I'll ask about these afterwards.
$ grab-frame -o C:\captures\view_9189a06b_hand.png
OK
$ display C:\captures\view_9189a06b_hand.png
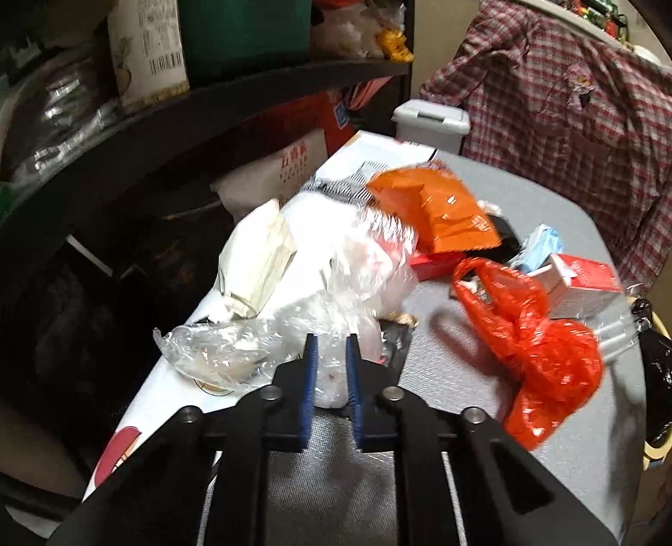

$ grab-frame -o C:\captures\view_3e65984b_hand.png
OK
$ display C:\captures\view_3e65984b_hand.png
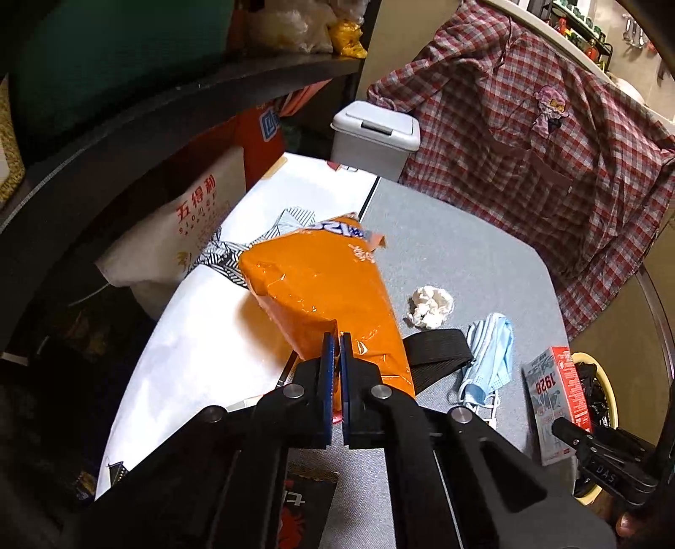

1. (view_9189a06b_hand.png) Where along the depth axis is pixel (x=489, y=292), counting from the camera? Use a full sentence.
Pixel (x=489, y=292) is at a depth of 161 mm.
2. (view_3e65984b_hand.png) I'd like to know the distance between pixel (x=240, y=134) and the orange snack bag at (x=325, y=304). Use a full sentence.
From pixel (x=240, y=134) to the orange snack bag at (x=325, y=304) it is 337 mm.
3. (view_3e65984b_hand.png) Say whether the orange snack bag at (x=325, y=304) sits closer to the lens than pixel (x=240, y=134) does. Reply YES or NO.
YES
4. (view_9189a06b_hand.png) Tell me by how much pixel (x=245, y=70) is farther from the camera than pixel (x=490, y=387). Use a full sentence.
Depth-wise, pixel (x=245, y=70) exceeds pixel (x=490, y=387) by 52 mm.
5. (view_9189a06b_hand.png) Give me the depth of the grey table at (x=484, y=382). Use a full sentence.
The z-distance from the camera to the grey table at (x=484, y=382) is 160 mm.
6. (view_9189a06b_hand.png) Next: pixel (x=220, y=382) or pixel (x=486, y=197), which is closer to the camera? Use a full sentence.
Measured from the camera, the closer of pixel (x=220, y=382) and pixel (x=486, y=197) is pixel (x=220, y=382).
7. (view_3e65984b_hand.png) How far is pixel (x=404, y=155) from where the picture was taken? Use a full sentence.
The image puts pixel (x=404, y=155) at a depth of 501 mm.
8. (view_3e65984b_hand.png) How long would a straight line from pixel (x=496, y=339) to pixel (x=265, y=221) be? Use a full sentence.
The distance separating pixel (x=496, y=339) and pixel (x=265, y=221) is roughly 266 mm.
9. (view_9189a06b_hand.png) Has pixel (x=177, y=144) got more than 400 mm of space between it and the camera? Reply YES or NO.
NO
